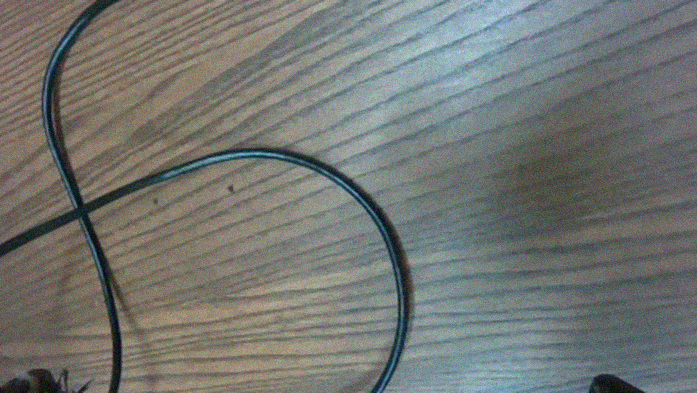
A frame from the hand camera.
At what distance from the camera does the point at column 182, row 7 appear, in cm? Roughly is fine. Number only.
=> 26
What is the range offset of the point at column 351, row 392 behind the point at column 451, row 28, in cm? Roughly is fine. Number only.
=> 5
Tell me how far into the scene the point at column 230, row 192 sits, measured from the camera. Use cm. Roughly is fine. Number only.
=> 27
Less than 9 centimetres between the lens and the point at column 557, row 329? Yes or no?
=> no
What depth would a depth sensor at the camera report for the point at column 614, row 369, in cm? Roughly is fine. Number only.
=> 23
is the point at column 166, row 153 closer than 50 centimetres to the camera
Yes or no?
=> yes
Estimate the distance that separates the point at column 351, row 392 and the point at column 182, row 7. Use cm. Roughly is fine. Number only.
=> 21
